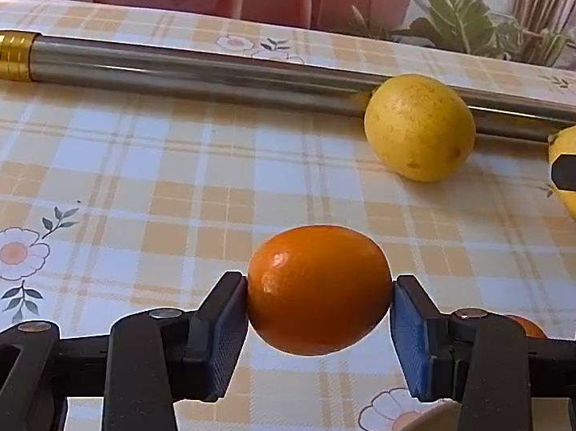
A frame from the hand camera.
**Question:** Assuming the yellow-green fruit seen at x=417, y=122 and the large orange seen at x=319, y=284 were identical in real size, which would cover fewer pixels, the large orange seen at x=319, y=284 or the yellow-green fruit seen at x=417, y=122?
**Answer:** the yellow-green fruit

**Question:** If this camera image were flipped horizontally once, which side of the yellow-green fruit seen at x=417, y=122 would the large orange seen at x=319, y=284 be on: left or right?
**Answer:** right

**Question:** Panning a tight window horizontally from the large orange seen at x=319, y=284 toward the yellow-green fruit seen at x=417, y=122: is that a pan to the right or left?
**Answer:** right

